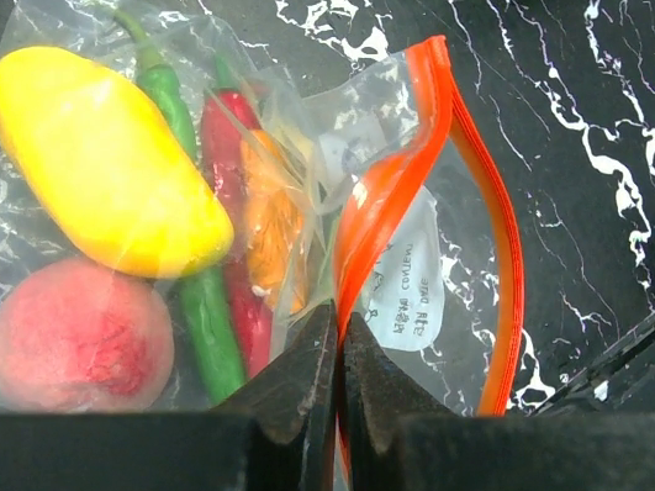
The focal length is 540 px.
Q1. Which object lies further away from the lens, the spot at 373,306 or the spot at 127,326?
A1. the spot at 373,306

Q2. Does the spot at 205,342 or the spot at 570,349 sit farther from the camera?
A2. the spot at 570,349

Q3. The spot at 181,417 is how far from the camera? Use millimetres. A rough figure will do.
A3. 35mm

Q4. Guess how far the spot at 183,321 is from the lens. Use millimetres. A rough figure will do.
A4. 244mm

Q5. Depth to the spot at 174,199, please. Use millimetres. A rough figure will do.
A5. 231mm

